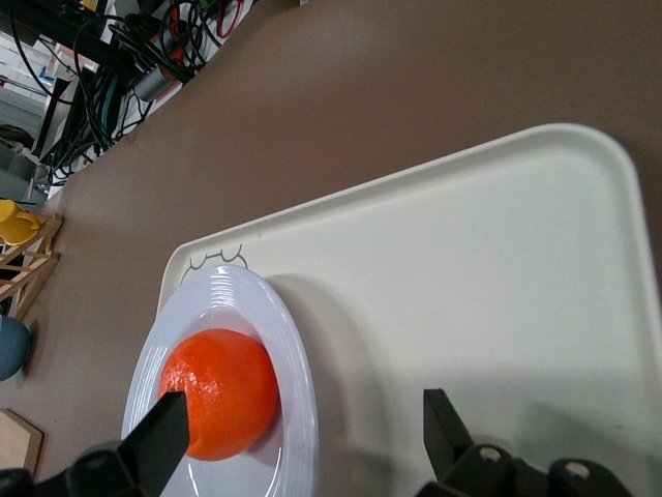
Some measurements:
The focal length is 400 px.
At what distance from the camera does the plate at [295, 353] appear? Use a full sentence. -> The plate at [295, 353] lies at roughly 21 cm from the camera.
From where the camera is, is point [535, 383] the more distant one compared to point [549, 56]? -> no
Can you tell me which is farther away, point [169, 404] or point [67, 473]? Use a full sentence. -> Of point [169, 404] and point [67, 473], the one sitting further away is point [169, 404].
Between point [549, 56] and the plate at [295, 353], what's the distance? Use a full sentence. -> The Euclidean distance from point [549, 56] to the plate at [295, 353] measures 19 cm.
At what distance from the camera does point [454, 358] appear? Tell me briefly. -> Judging by eye, point [454, 358] is 18 cm from the camera.
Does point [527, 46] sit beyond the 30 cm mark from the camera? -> no
